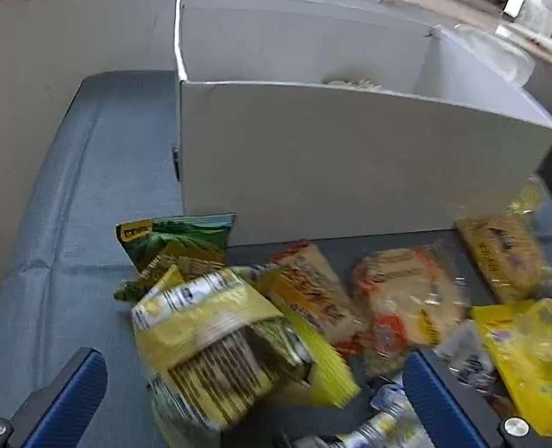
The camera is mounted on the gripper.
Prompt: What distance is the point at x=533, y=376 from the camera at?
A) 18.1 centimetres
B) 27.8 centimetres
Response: A

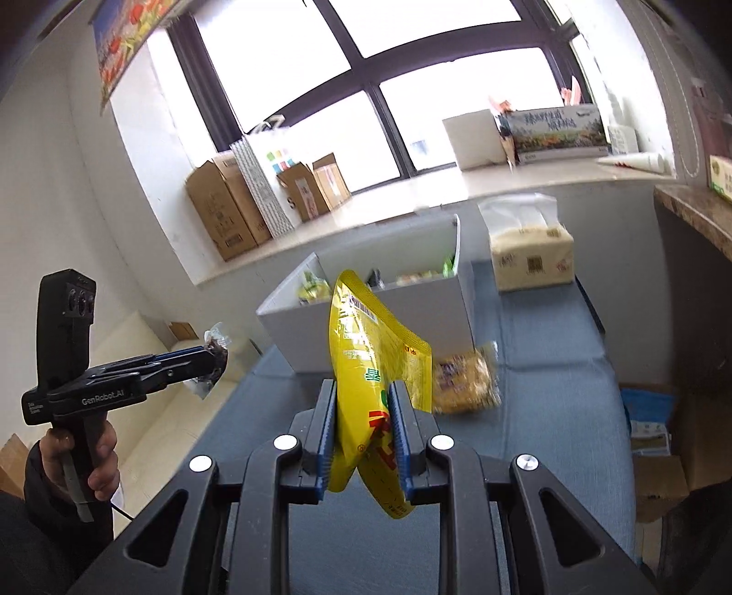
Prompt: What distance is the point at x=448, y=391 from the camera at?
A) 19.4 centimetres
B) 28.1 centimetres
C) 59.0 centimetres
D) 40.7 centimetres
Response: B

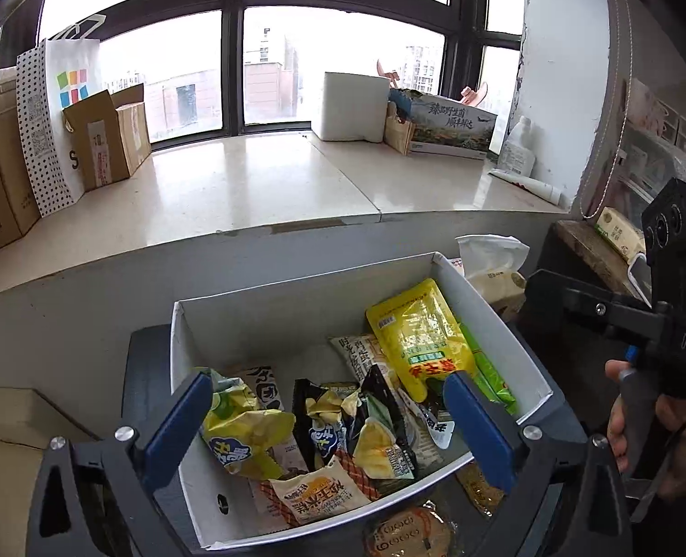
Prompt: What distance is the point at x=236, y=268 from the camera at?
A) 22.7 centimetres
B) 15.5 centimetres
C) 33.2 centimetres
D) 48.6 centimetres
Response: C

